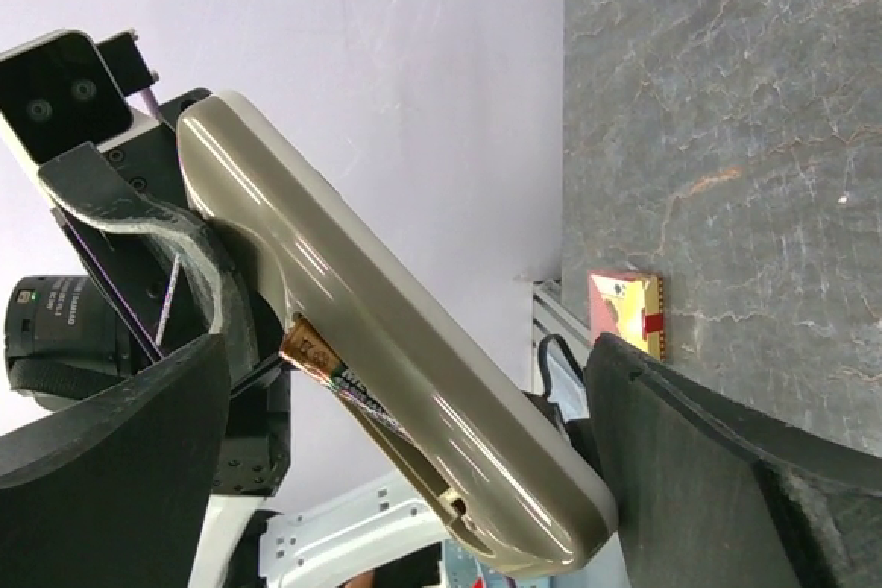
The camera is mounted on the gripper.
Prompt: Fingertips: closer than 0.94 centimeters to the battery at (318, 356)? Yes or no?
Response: no

